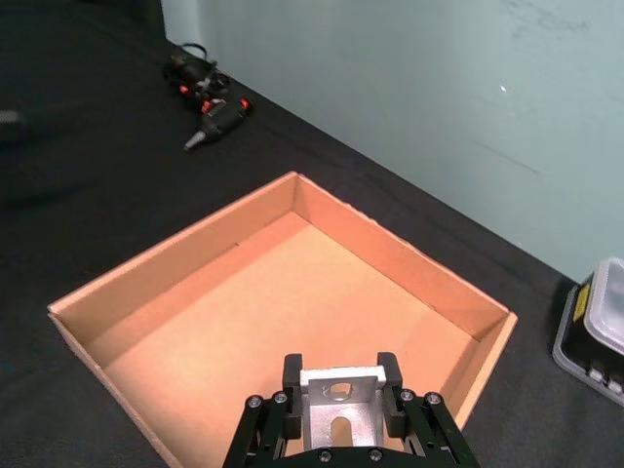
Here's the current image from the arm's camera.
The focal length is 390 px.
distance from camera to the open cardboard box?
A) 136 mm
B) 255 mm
B
